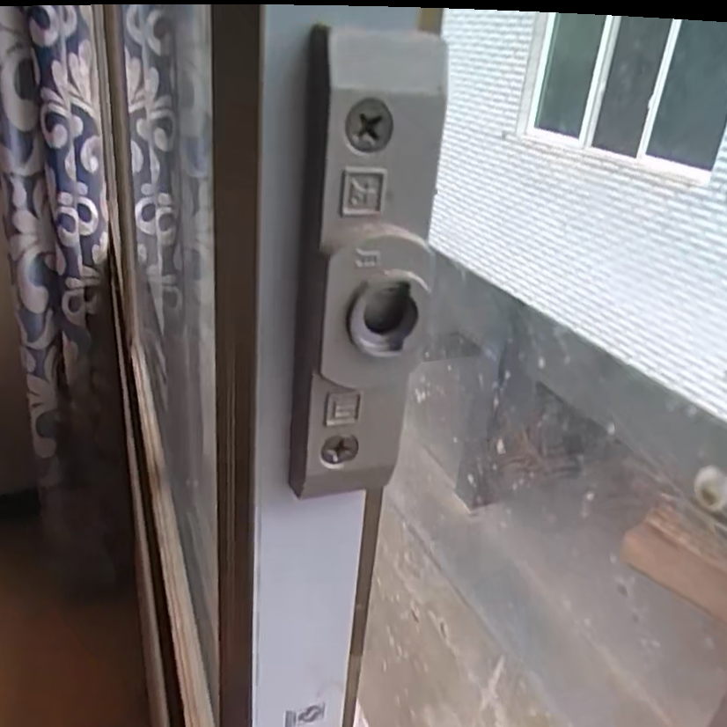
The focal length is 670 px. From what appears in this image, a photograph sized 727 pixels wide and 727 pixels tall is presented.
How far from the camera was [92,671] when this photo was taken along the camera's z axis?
1575mm

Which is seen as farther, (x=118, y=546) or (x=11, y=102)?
(x=118, y=546)

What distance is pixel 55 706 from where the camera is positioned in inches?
60.77

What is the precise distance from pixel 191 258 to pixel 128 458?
493 mm

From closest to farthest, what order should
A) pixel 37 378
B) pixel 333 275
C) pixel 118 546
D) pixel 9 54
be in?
1. pixel 333 275
2. pixel 9 54
3. pixel 37 378
4. pixel 118 546

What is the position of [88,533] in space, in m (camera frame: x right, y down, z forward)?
(-0.700, 0.433, 1.693)

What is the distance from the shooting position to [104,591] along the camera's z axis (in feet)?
5.505

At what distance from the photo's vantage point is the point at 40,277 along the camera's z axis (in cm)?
140.5

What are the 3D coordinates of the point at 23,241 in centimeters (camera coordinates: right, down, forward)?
(-69.6, -24.9, 136.2)

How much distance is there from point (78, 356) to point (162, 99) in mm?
597

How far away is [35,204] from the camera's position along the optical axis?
1329mm

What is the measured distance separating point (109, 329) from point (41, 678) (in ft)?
2.834

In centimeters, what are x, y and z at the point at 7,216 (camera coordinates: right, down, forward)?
(-71.1, -29.5, 133.0)

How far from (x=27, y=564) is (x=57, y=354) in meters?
0.650

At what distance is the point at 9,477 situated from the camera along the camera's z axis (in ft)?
6.145

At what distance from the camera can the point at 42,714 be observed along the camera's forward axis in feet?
5.034

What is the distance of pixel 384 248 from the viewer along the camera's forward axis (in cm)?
11.1

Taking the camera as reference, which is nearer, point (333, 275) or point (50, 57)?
point (333, 275)

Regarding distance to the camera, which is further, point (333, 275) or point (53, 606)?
point (53, 606)

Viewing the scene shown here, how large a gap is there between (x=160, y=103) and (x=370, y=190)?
1.290m

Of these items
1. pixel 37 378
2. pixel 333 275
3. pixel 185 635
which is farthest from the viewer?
pixel 37 378

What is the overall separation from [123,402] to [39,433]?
0.867 feet

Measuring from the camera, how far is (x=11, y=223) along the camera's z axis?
52.41 inches
